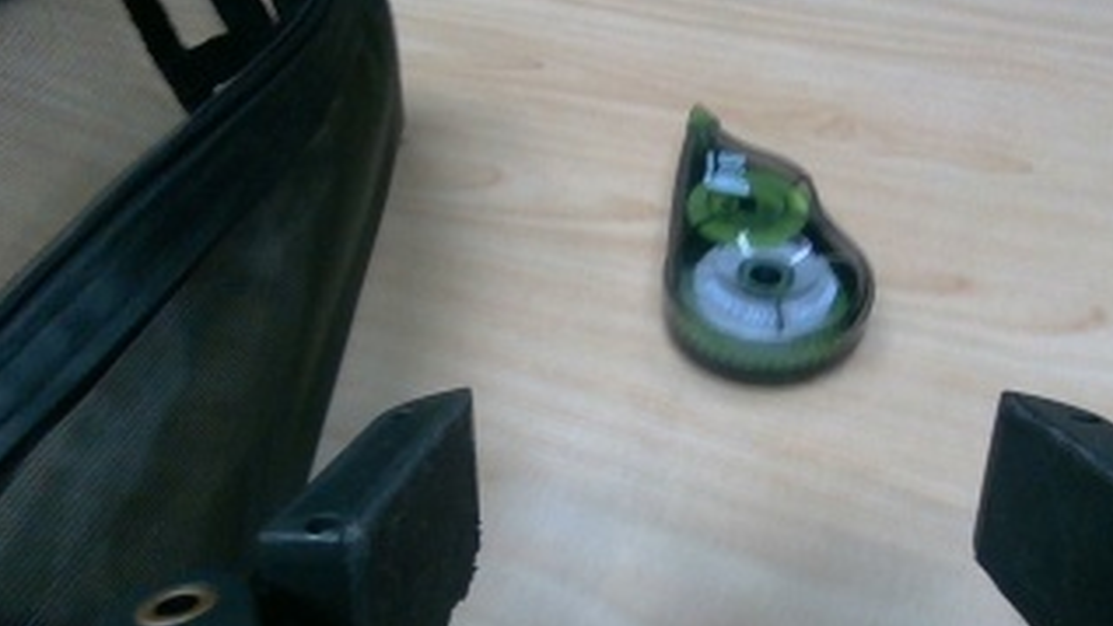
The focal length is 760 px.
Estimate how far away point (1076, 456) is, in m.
0.082
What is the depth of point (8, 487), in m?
0.086
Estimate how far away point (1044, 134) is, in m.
0.236
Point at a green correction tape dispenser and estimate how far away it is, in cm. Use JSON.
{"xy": [771, 288], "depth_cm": 17.3}
